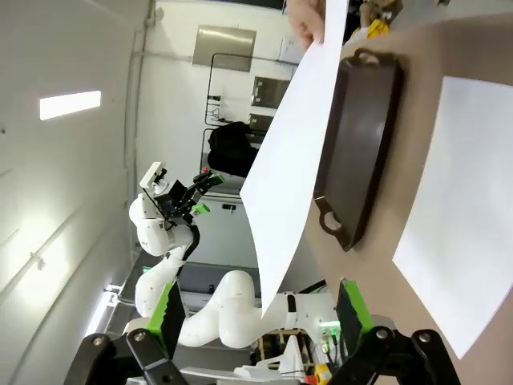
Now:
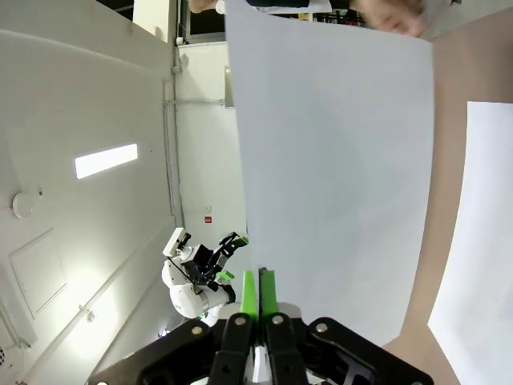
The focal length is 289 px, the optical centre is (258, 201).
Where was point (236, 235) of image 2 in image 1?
[211, 173]
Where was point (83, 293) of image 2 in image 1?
[35, 239]
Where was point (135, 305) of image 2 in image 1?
[83, 256]
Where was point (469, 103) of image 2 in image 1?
[446, 76]
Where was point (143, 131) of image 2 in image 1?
[107, 79]
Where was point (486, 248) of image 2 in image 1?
[451, 187]
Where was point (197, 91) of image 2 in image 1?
[167, 45]
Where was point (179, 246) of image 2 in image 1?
[156, 180]
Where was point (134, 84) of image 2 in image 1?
[107, 31]
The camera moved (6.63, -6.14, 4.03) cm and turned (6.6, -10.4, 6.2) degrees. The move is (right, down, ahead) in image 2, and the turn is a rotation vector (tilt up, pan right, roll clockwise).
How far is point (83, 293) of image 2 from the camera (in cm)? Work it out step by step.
Match in image 1: (35, 239)
Lens distortion: too large to triangulate
Estimated depth ≈ 214.5 cm
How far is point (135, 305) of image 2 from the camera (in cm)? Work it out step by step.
Match in image 1: (83, 256)
Lens distortion: too large to triangulate
Estimated depth ≈ 303.6 cm
